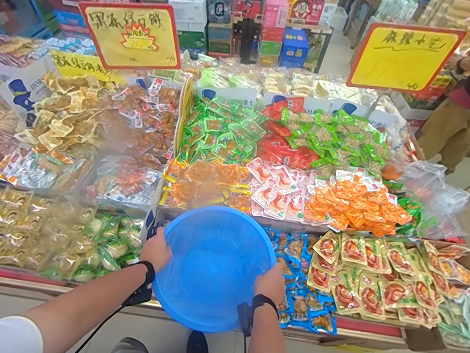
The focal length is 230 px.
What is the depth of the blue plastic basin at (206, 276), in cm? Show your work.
Endpoints: (214, 205), (214, 333)
Real size: about 39.8 cm
Size in the image = 333 - 205 = 128 px
Depth = focal length * real size / size in the image = 230 * 39.8 / 128 = 71.5 cm
